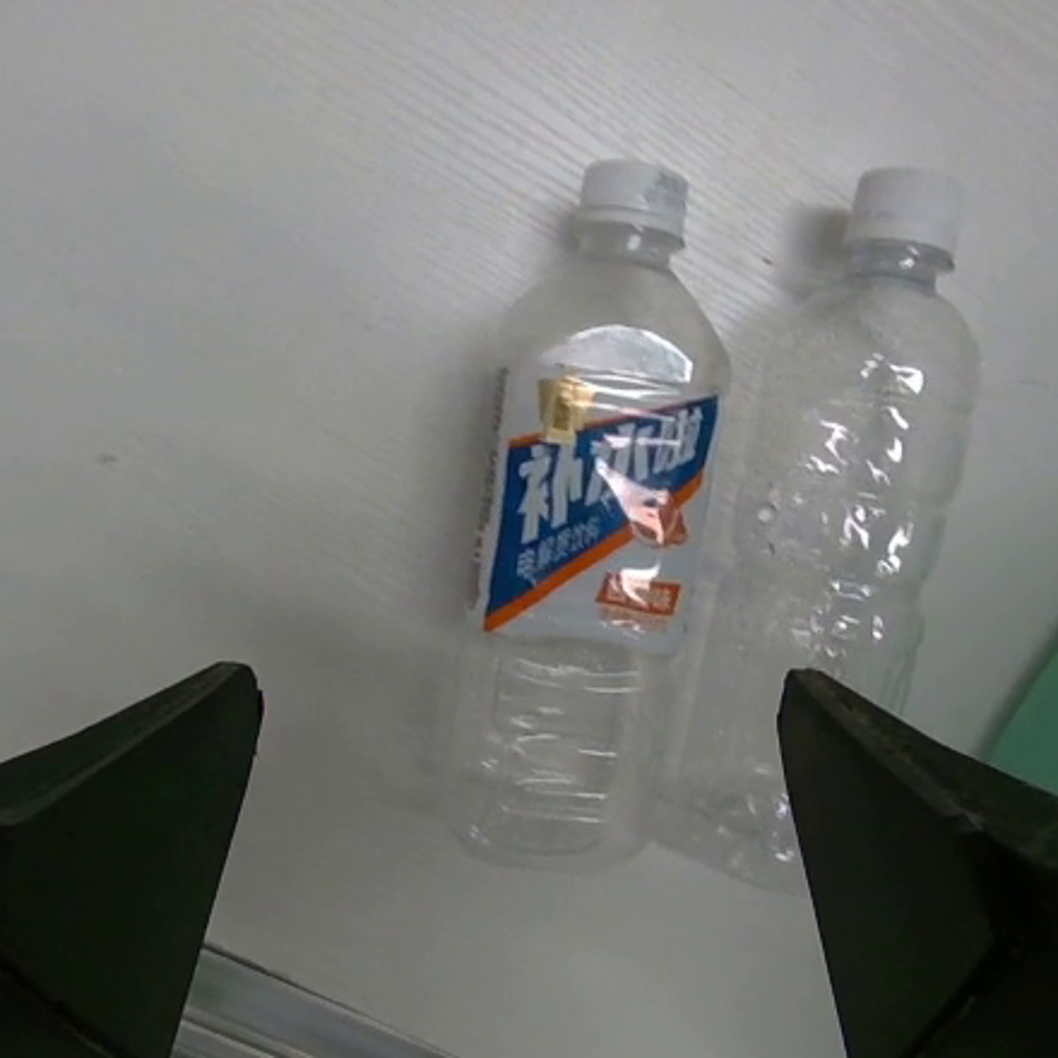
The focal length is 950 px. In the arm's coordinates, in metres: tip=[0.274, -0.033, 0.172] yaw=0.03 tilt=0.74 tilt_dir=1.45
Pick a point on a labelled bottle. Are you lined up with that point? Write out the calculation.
Labelled bottle: pixel (590, 561)
Spot straight below the gripper: (479, 584)
Gap right in the image ≈ 0.028 m
Gap up in the image ≈ 0.007 m
Image right, in the arm's axes = (cos(yaw), sin(yaw)) = (cos(0.03), sin(0.03)) = (1.000, 0.030)
Image up, in the arm's axes = (-sin(yaw), cos(yaw)) = (-0.030, 1.000)
Move = gap right * image right + gap up * image up = 0.028 * (1.000, 0.030) + 0.007 * (-0.030, 1.000) = (0.028, 0.008) m
Target = tip + move = (0.274, -0.033) + (0.028, 0.008) = (0.302, -0.025) m
Length of the move = sqrt(0.028^2 + 0.008^2) = 0.029 m
Lined up (within 0.02 m)? 0.029 >= 0.02, so no
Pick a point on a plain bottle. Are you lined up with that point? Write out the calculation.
Plain bottle: pixel (842, 537)
Spot straight below the gripper: (479, 584)
Gap right in the image ≈ 0.123 m
Gap up in the image ≈ 0.005 m
Image right, in the arm's axes = (cos(yaw), sin(yaw)) = (cos(0.03), sin(0.03)) = (1.000, 0.030)
Image up, in the arm's axes = (-sin(yaw), cos(yaw)) = (-0.030, 1.000)
Move = gap right * image right + gap up * image up = 0.123 * (1.000, 0.030) + 0.005 * (-0.030, 1.000) = (0.123, 0.009) m
Target = tip + move = (0.274, -0.033) + (0.123, 0.009) = (0.397, -0.024) m
Length of the move = sqrt(0.123^2 + 0.009^2) = 0.123 m
Lined up (within 0.02 m)? 0.123 >= 0.02, so no
